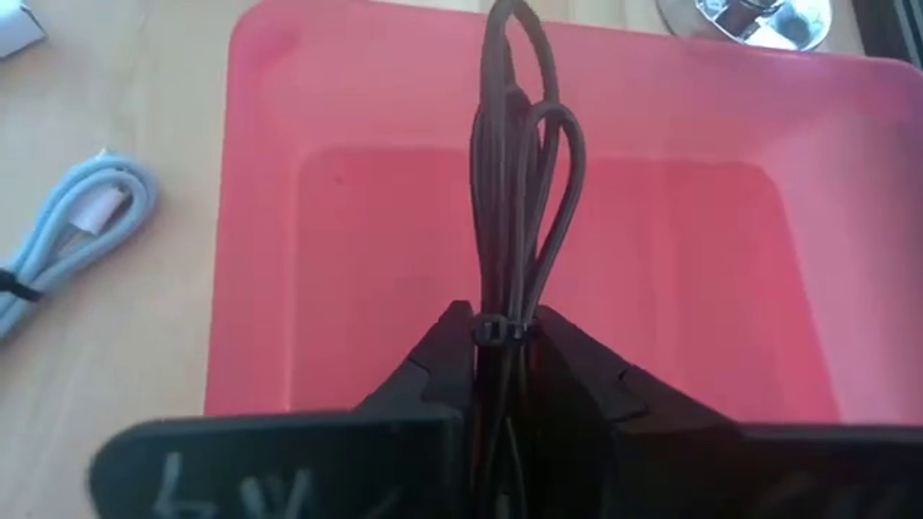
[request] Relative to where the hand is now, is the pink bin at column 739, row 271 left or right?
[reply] Right.
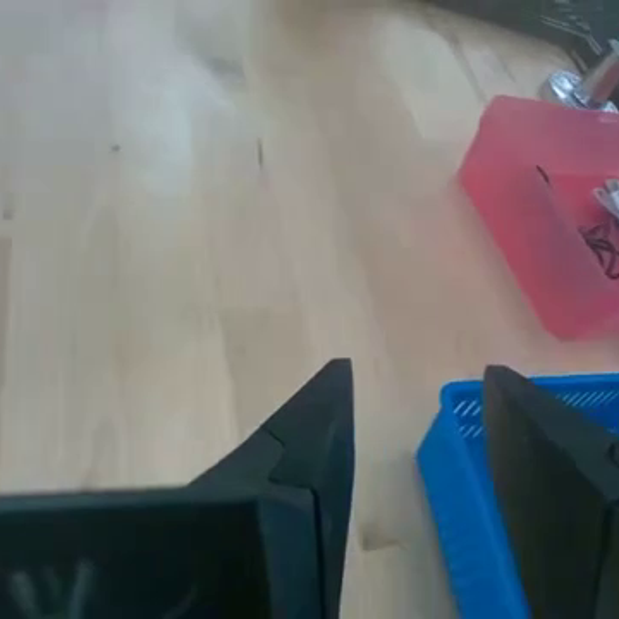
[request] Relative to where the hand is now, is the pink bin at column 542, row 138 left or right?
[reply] Right.
